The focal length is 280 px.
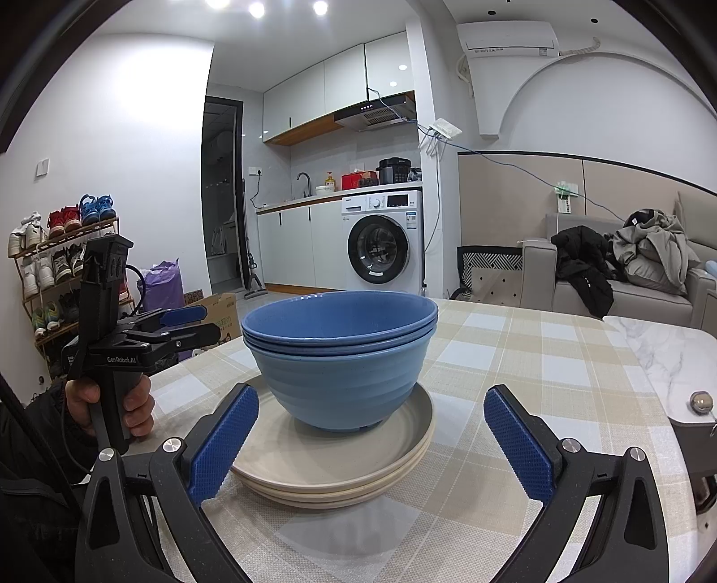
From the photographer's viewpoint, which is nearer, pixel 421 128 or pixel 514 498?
pixel 514 498

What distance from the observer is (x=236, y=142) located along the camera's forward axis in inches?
85.33

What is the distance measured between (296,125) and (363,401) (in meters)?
2.762

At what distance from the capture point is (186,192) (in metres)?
1.343

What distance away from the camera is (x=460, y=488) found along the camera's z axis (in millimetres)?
168

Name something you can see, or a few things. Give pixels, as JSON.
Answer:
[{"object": "white marble side table", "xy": [663, 354]}]

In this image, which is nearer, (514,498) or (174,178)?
(514,498)

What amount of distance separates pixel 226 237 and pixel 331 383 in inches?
143.13

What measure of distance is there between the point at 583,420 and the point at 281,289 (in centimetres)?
271.3

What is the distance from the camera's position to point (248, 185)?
7.880ft

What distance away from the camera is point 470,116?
66.22 inches

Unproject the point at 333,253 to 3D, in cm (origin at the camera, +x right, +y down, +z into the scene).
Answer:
(-29.2, -45.1, 214.6)

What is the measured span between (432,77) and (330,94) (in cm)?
100.2

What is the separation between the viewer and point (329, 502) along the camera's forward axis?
13.4cm

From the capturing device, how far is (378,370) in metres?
0.162

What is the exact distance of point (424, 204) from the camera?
1601 millimetres

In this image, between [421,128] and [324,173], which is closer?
[421,128]

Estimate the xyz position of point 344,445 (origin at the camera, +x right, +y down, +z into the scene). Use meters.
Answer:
(-0.021, 0.112, 0.207)
